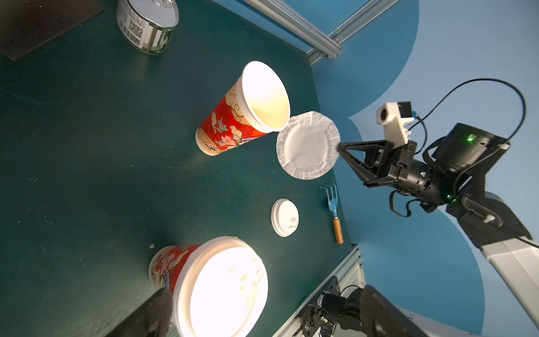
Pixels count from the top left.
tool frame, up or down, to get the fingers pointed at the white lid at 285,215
It's down in the gripper's frame.

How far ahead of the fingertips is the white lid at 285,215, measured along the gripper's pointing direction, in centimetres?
31.9 cm more.

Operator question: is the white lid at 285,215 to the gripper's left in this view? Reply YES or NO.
NO

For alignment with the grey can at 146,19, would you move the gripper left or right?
Going by the photo, left.

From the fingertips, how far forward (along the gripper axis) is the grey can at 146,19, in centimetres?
Close to 27.1 cm.

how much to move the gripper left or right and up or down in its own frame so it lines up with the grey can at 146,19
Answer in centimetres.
Move 16.7 cm left and 15.9 cm up.

